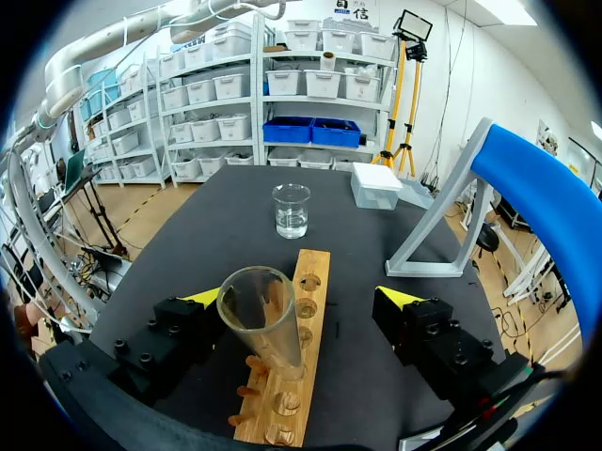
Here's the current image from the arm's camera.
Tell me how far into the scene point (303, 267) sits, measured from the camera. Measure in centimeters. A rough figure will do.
21 cm

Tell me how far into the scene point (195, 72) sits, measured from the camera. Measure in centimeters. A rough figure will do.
154 cm

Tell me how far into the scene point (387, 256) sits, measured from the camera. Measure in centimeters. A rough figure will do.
33 cm

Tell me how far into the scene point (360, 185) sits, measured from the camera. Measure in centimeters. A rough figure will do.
42 cm

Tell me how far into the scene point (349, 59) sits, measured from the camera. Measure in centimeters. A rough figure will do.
122 cm

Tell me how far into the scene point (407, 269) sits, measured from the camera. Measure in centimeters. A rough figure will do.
29 cm

